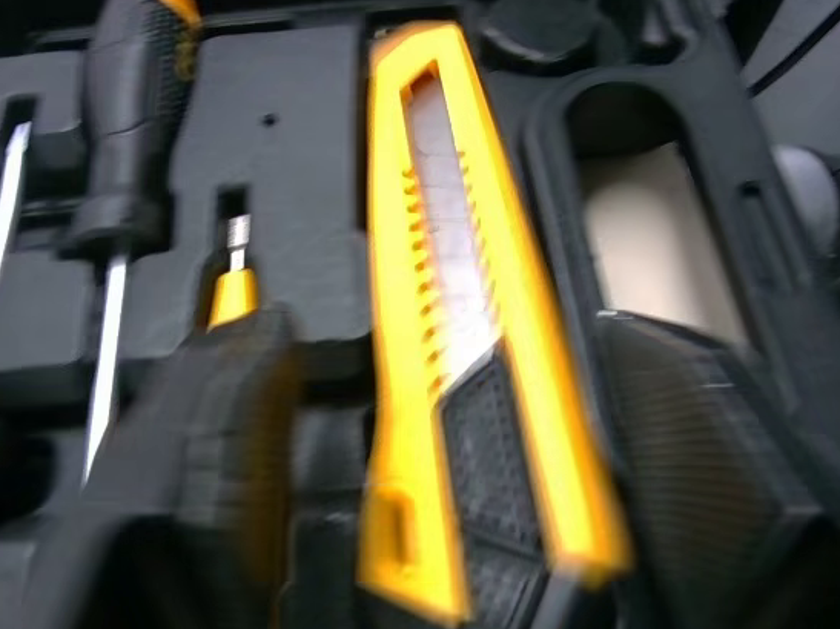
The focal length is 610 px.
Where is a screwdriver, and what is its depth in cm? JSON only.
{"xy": [140, 65], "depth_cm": 15.3}
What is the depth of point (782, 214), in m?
0.12
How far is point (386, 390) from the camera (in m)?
0.11
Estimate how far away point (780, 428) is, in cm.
6.5
